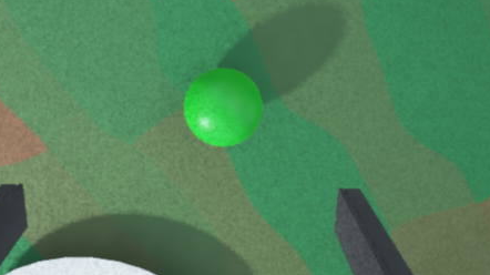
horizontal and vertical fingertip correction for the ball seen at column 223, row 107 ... 1.4 centimetres to the right / 0.7 centimetres up
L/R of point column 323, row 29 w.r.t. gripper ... right
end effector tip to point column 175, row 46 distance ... 11.6 centimetres
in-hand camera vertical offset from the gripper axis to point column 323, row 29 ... 3.7 centimetres up
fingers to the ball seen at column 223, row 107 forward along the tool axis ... 7.3 centimetres
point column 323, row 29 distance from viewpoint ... 23.2 centimetres
